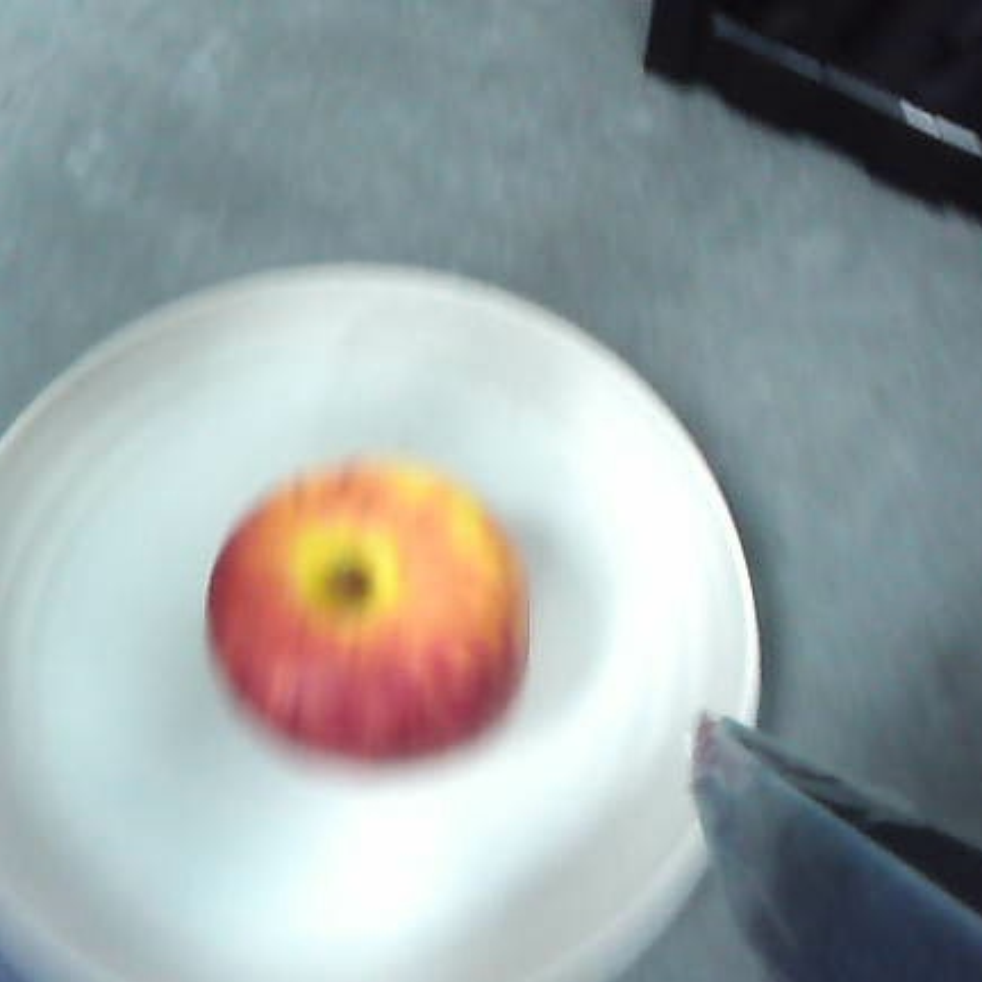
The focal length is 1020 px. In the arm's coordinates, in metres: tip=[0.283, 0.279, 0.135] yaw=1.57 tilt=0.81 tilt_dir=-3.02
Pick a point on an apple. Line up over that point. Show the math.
Apple: pixel (367, 592)
Where the gripper would land: (396, 865)
Offset right in the image ≈ -0.002 m
Offset up in the image ≈ 0.041 m
Image right, in the arm's axes = (cos(yaw), sin(yaw)) = (cos(1.57), sin(1.57)) = (0.001, 1.000)
Image up, in the arm's axes = (-sin(yaw), cos(yaw)) = (-1.000, 0.001)
Move = offset right * image right + offset up * image up = -0.002 * (0.001, 1.000) + 0.041 * (-1.000, 0.001) = (-0.041, -0.002) m
Goal = tip + move = (0.283, 0.279) + (-0.041, -0.002) = (0.242, 0.277) m
Distance to move = sqrt((-0.041)^2 + (-0.002)^2) = 0.041 m
Lined up to begin with (within 0.02 m)? 0.041 >= 0.02, so no
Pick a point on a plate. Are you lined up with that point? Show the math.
Plate: pixel (196, 885)
Where the gripper would land: (396, 865)
Offset right in the image ≈ -0.008 m
Offset up in the image ≈ -0.023 m
Image right, in the arm's axes = (cos(yaw), sin(yaw)) = (cos(1.57), sin(1.57)) = (0.001, 1.000)
Image up, in the arm's axes = (-sin(yaw), cos(yaw)) = (-1.000, 0.001)
Move = offset right * image right + offset up * image up = -0.008 * (0.001, 1.000) + (-0.023) * (-1.000, 0.001) = (0.023, -0.008) m
Goal = tip + move = (0.283, 0.279) + (0.023, -0.008) = (0.306, 0.271) m
Distance to move = sqrt(0.023^2 + (-0.008)^2) = 0.024 m
Lined up (within 0.02 m)? 0.024 >= 0.02, so no
